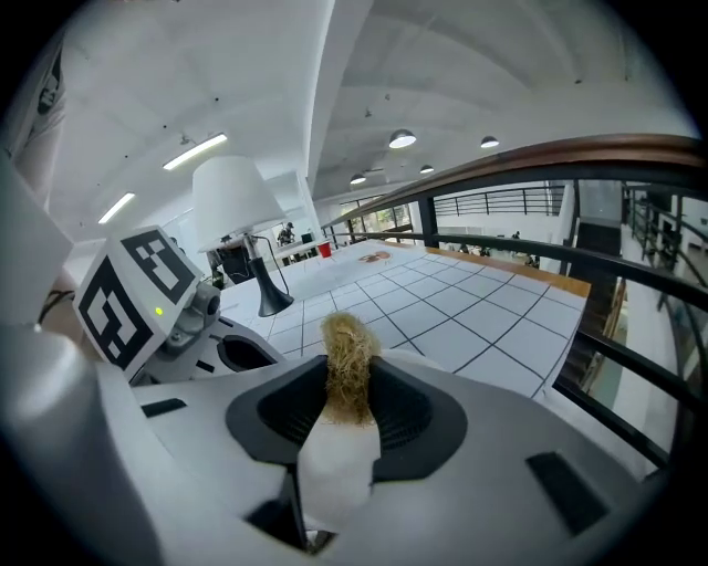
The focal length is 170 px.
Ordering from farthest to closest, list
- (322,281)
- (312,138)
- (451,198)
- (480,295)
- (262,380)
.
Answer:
(451,198) → (312,138) → (322,281) → (480,295) → (262,380)

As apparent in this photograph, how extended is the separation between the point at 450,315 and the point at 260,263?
403mm

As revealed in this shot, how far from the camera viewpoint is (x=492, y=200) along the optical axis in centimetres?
427.1

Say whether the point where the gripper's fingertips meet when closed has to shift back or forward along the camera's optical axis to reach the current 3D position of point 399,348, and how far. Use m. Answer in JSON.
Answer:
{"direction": "forward", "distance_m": 0.078}

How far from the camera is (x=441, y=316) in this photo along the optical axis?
21.3cm

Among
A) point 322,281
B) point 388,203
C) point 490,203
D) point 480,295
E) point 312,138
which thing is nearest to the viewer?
point 480,295

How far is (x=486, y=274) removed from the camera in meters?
0.269

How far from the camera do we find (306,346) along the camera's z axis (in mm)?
233

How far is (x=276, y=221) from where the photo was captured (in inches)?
12.84

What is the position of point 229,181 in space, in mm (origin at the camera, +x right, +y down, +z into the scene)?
(-229, -182, 246)

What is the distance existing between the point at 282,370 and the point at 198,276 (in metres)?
0.117

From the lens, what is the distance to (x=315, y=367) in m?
0.087

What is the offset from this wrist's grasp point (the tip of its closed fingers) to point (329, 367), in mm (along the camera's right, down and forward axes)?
(-7, 3, -9)

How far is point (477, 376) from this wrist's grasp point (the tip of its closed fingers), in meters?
0.128

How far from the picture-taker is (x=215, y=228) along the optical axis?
0.236 metres

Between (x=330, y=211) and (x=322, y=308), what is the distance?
626.7 centimetres

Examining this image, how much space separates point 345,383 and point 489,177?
1.772ft

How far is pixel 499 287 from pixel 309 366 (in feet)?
0.983

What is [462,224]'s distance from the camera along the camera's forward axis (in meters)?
5.676

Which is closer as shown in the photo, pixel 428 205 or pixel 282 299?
pixel 282 299

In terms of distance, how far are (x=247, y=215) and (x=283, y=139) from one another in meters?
3.972

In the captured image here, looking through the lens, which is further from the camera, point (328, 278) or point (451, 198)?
point (451, 198)

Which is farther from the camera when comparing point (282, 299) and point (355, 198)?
point (355, 198)

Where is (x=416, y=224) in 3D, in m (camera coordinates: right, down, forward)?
(2.715, -2.282, 6.632)

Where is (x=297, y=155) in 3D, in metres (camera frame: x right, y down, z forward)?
(-1.176, -2.642, 3.003)

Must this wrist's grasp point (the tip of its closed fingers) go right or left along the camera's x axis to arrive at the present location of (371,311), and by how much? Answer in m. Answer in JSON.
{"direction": "right", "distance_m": 0.039}

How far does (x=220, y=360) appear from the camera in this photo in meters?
0.100
